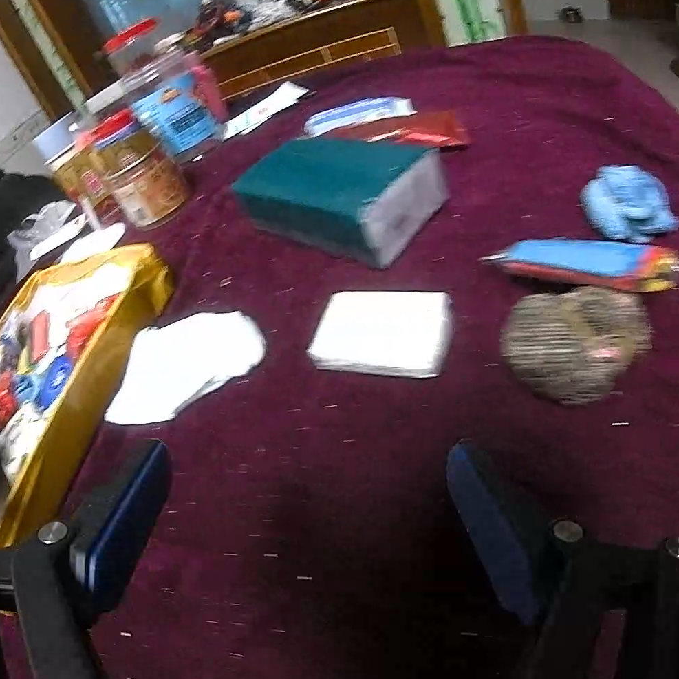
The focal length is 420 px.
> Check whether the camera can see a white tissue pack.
Yep.
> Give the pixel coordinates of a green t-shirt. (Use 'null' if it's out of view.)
null
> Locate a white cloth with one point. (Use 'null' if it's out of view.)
(189, 362)
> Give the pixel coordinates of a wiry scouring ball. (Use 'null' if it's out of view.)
(574, 343)
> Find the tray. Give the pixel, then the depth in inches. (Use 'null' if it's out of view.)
(58, 444), 9.5 in
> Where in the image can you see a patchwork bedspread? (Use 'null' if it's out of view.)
null
